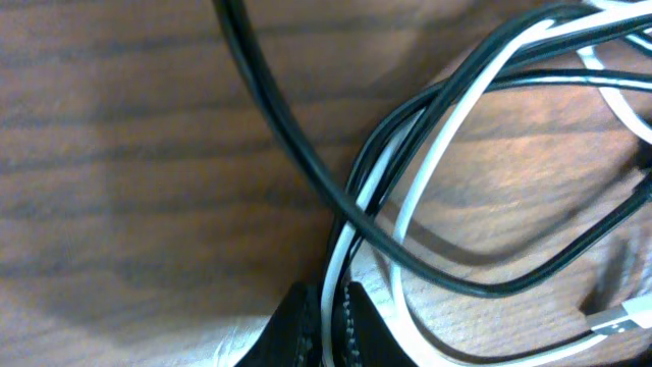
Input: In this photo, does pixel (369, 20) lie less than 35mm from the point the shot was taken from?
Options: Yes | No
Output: No
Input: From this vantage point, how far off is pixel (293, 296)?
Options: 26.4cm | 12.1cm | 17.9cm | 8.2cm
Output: 8.2cm
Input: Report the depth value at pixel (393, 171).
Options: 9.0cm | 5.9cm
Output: 9.0cm
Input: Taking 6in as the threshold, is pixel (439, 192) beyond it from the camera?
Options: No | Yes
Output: No
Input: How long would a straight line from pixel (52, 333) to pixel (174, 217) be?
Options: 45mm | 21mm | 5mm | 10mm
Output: 45mm
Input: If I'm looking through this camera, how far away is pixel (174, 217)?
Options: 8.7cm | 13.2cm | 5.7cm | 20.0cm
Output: 8.7cm
